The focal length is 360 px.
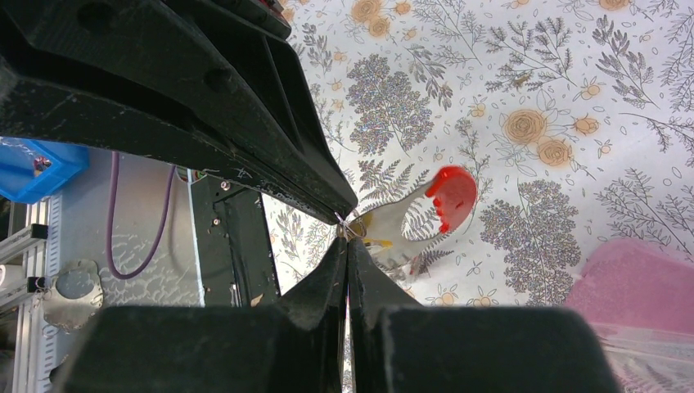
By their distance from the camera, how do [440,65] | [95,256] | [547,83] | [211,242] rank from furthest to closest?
[95,256], [211,242], [440,65], [547,83]

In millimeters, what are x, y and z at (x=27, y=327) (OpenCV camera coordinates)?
(-602, 236, 654)

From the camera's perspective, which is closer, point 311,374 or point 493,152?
point 311,374

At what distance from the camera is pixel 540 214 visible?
1.141 ft

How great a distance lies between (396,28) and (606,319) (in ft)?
1.325

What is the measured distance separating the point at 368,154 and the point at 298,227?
13.0cm

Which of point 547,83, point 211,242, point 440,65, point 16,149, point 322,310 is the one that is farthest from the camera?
point 16,149

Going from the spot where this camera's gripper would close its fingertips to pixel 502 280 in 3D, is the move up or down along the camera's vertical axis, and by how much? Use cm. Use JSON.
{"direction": "down", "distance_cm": 6.1}

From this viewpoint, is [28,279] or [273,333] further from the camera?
[28,279]

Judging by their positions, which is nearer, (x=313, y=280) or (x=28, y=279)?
(x=313, y=280)

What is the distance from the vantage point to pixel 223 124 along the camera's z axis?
0.114 meters

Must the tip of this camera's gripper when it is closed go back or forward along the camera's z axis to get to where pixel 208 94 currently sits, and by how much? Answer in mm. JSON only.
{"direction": "back", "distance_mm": 44}

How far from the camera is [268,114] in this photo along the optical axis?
0.118 m

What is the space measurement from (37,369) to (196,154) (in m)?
0.766

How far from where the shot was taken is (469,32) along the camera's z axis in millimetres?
425

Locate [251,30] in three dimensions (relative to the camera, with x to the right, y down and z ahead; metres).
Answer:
(-0.036, -0.063, 0.130)

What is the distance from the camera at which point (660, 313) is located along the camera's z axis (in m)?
0.283

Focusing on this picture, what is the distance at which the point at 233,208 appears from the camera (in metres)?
0.510

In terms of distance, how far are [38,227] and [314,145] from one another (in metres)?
0.799

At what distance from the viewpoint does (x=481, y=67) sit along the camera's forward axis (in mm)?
408

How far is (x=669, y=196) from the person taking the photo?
30.9cm

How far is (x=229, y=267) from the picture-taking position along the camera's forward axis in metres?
0.486

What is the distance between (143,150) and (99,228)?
0.652m

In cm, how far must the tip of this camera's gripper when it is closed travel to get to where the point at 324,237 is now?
29.4

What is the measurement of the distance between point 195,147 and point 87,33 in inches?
1.74

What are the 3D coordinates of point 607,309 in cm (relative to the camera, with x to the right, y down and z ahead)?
(22.1, 9.4, 30.0)

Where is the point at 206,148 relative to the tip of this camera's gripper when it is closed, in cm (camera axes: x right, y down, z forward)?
(-4.7, -3.6, -3.1)
